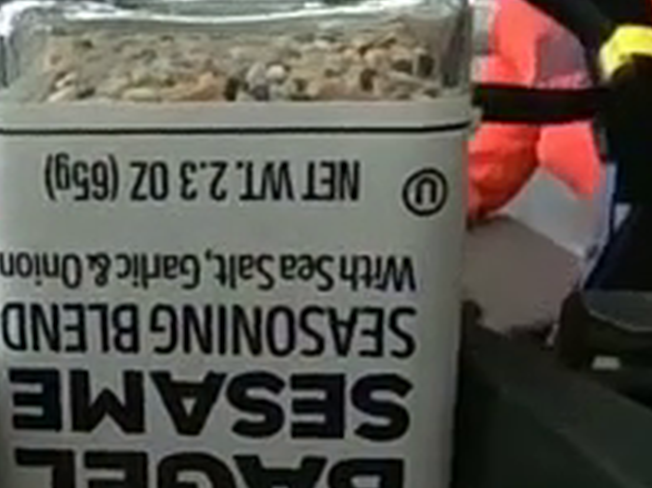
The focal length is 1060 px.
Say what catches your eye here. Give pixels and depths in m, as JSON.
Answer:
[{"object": "white label", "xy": [214, 345], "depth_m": 0.089}]

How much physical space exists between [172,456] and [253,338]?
1.3cm

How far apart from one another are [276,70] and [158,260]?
18 millimetres

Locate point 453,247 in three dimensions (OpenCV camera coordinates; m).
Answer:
(0.010, 0.000, 0.088)

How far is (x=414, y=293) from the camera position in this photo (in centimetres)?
8.8

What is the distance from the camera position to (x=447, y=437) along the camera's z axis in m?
0.094

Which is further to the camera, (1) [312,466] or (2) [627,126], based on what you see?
(2) [627,126]

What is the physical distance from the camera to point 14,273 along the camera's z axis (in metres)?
0.087

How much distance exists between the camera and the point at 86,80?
0.083 m

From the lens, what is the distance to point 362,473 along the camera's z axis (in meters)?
0.092

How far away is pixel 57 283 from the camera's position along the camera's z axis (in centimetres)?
8.7

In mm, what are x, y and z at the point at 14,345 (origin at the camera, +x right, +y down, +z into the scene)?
(-27, 9, 88)

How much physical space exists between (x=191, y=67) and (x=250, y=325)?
22mm

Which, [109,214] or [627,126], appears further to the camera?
[627,126]

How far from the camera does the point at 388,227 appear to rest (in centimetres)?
8.7

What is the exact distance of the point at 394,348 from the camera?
0.294ft
